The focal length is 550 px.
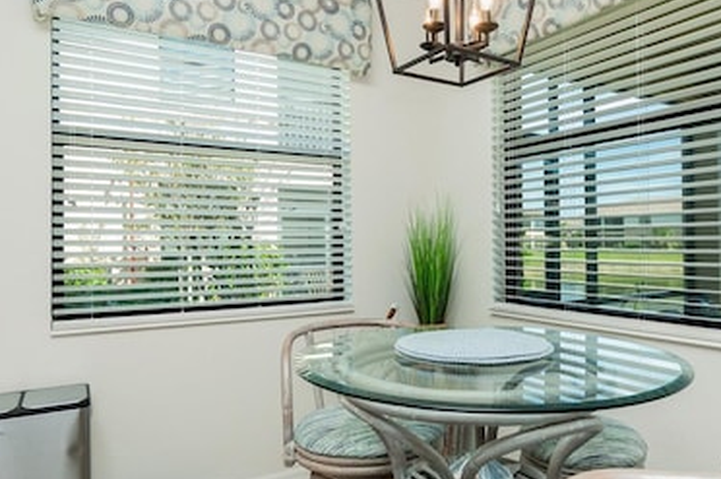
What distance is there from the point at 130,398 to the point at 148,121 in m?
1.24

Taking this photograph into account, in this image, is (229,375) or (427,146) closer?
(229,375)

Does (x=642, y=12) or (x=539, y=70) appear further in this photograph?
(x=539, y=70)

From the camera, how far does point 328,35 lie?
292 cm

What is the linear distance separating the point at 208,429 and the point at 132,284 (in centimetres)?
77

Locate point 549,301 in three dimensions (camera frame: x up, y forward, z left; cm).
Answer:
(-30, 255, -92)

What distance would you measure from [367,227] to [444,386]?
1854 millimetres

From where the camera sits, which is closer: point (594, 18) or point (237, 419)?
point (594, 18)

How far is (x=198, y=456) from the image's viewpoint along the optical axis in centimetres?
266

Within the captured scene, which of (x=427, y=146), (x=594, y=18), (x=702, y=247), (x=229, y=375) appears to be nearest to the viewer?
(x=702, y=247)

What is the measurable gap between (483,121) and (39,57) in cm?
204

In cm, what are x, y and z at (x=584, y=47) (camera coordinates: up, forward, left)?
(86, 237, -101)

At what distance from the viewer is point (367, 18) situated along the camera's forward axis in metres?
3.03

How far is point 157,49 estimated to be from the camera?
2.62 m

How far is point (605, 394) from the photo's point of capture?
1.17 m

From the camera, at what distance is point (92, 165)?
2491 mm

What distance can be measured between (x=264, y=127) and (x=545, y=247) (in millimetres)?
1528

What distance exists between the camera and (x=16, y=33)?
7.77ft

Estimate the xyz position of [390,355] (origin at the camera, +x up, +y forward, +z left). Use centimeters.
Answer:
(-35, 166, -10)

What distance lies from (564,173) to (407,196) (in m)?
1.00

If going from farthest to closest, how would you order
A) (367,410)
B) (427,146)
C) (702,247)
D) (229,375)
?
(427,146) → (229,375) → (702,247) → (367,410)

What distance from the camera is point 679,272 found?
77.2 inches

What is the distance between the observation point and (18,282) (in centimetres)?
234
